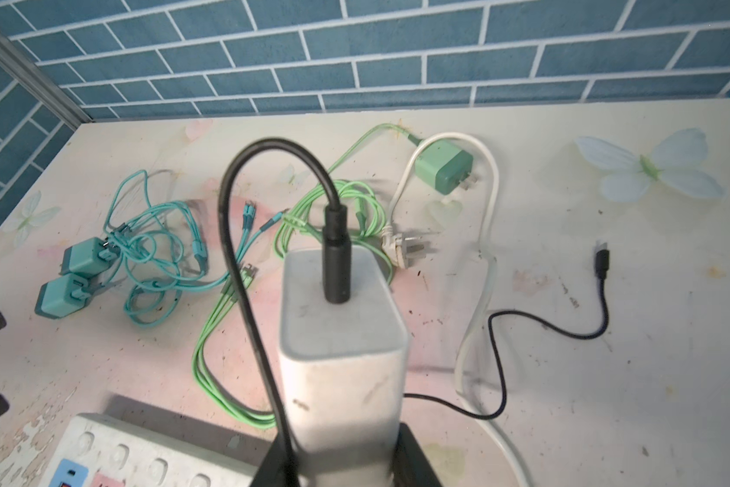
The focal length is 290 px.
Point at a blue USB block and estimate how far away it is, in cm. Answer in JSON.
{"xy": [62, 295], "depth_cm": 35.1}
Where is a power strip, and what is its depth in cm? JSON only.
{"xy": [121, 472], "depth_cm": 24.0}
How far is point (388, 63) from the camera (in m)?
0.38
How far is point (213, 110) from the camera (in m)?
0.53
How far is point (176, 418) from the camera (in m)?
0.28
